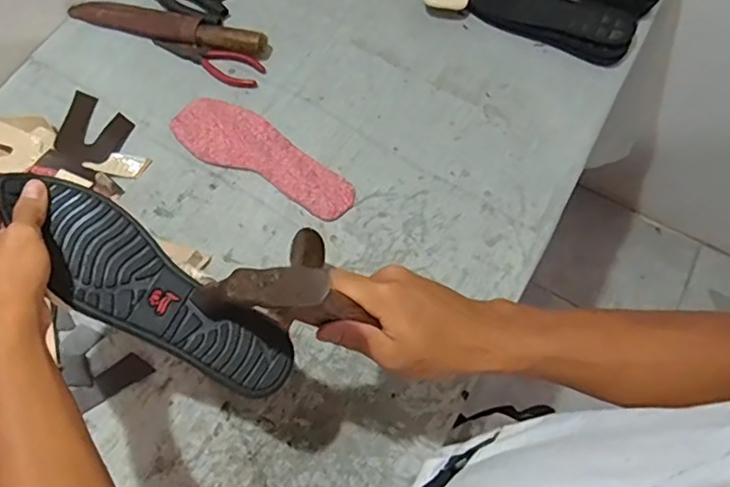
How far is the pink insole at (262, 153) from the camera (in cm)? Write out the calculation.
Opposite edges: (179, 112), (355, 199)
Real size ≈ 23.9 cm
Size in the image = √((355 - 179)² + (199 - 112)²) = 196 px
Focal length ≈ 590 px
Distance from the camera = focal length × real size / size in the image = 590 × 23.9 / 196 = 71.9 cm
